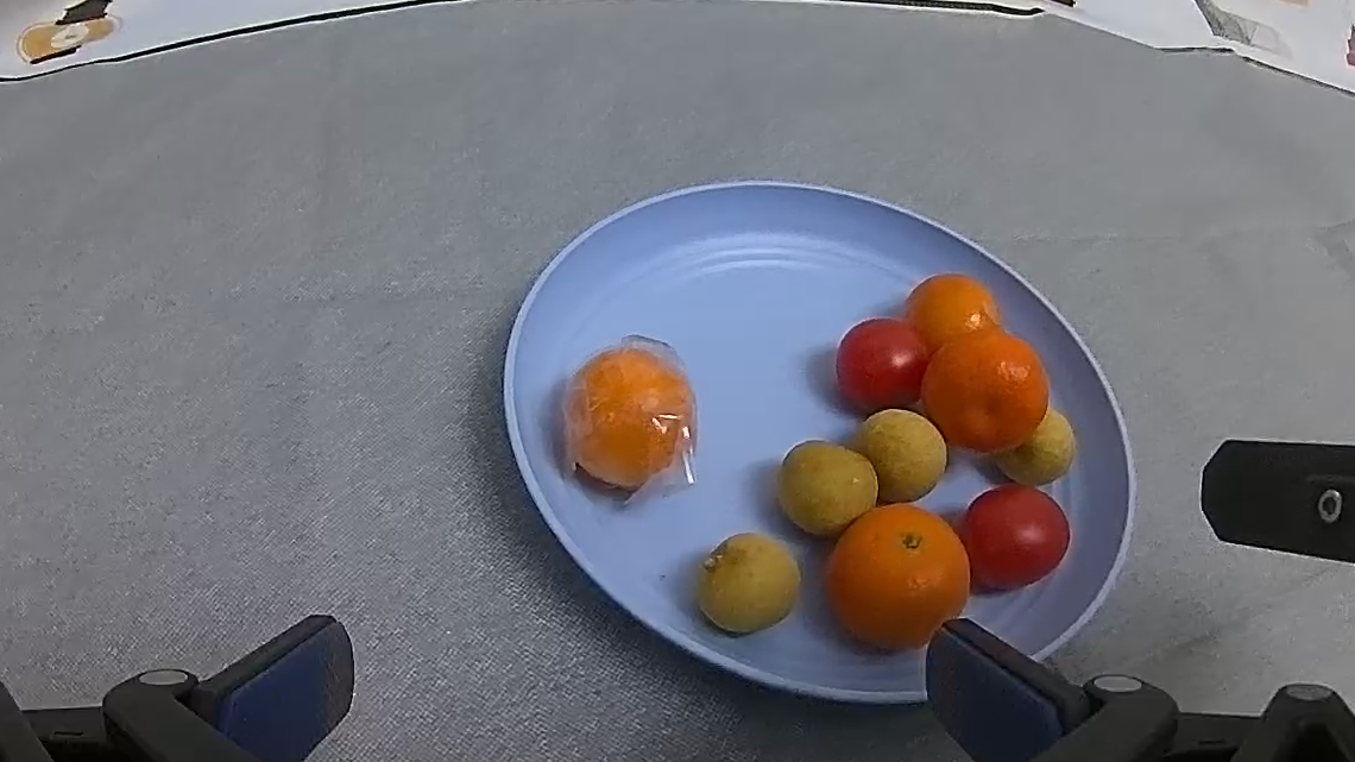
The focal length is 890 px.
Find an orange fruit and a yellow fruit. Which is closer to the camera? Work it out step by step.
Orange fruit: pixel (896, 574), depth ≈ 22.0 cm
Yellow fruit: pixel (903, 446), depth ≈ 25.4 cm
Compare the depths: 22.0 < 25.4
Closer: orange fruit
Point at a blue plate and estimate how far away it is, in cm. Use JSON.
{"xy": [751, 279], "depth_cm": 31.7}
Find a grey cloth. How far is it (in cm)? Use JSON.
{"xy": [98, 376], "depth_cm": 26.3}
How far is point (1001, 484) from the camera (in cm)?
25.2
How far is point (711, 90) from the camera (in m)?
0.40
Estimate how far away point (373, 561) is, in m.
0.24
